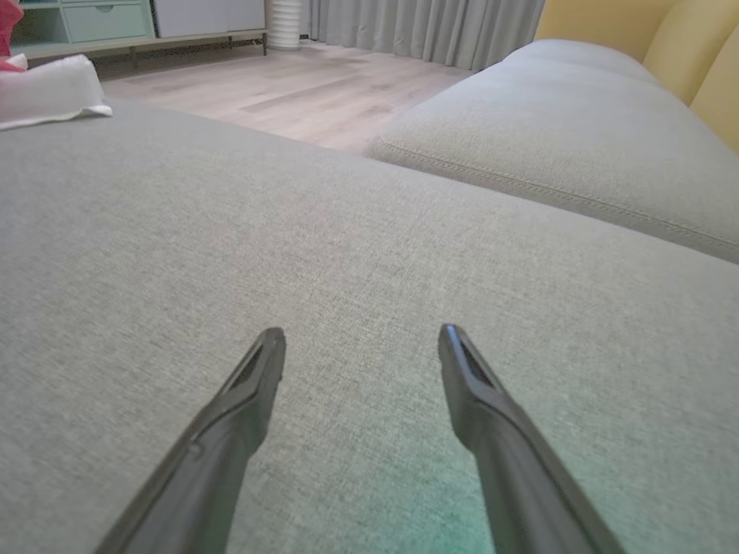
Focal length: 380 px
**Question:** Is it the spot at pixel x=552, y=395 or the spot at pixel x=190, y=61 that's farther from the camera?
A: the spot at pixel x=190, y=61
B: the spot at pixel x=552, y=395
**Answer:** A

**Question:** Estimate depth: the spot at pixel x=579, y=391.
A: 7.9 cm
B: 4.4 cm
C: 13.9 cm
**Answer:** C

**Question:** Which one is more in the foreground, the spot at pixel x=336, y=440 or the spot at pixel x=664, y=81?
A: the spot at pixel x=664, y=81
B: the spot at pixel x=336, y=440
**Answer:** B

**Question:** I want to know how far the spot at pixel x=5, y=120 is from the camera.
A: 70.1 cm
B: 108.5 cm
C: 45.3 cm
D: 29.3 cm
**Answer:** D

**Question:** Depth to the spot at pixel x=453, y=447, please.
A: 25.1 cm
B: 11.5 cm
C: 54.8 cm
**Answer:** B

